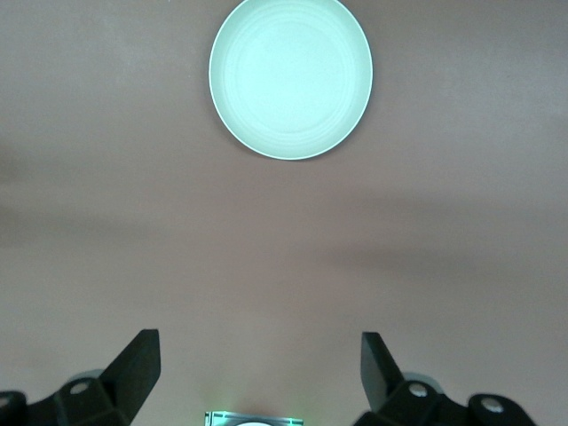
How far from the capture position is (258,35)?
0.475 metres

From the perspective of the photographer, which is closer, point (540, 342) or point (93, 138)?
point (93, 138)

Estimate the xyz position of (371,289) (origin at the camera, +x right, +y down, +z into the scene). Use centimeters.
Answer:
(14.7, 13.0, 59.1)

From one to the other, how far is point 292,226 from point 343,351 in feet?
0.852

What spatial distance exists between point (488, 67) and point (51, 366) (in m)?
0.896

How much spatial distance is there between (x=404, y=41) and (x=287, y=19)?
0.166 metres

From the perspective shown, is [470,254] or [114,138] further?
[470,254]

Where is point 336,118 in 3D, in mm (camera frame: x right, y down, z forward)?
(74, -141, 503)

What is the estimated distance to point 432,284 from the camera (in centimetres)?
58.7

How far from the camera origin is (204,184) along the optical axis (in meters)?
0.540

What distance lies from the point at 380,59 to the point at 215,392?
0.649 metres

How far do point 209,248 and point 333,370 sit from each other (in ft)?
1.073

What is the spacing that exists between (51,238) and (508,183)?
0.746m

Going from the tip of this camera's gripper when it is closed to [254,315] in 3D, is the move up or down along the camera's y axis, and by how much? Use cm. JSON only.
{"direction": "down", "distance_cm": 11.9}

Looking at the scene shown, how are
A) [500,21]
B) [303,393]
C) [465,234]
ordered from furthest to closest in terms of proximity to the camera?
[303,393] → [465,234] → [500,21]

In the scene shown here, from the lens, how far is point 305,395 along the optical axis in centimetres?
65.7

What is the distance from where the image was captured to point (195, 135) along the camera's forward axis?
0.518 meters

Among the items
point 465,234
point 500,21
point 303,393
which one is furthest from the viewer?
point 303,393

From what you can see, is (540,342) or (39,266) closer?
(39,266)

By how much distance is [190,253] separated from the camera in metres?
0.573

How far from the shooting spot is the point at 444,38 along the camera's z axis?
479mm

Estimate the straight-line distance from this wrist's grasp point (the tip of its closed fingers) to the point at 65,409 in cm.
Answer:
8.5

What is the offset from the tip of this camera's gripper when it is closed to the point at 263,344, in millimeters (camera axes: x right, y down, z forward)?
(-31, 178, 460)

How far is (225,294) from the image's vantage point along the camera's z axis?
0.595 m

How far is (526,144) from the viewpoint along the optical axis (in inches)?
20.46

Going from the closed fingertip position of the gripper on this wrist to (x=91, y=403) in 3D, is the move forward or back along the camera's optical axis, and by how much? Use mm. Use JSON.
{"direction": "back", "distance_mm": 64}

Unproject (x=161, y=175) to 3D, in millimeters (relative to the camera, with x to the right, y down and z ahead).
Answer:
(-194, -61, 535)
